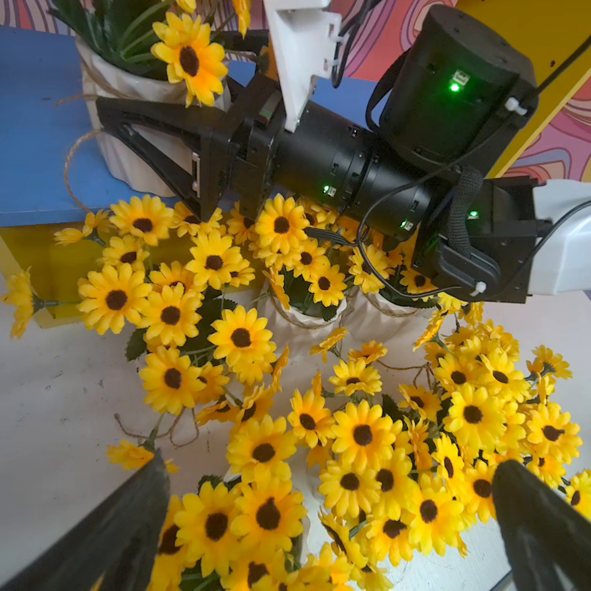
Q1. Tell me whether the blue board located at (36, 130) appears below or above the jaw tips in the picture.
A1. above

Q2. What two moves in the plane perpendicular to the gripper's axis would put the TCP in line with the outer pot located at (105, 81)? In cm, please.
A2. left 12.7 cm, up 10.3 cm

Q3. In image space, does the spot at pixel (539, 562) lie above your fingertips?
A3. no

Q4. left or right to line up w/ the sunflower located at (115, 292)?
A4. left

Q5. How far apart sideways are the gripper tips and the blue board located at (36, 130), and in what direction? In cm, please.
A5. left 21.1 cm

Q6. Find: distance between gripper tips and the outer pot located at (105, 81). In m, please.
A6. 0.226 m

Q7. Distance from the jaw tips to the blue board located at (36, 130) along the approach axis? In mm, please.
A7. 199 mm

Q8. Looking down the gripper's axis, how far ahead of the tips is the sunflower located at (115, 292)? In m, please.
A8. 0.104 m

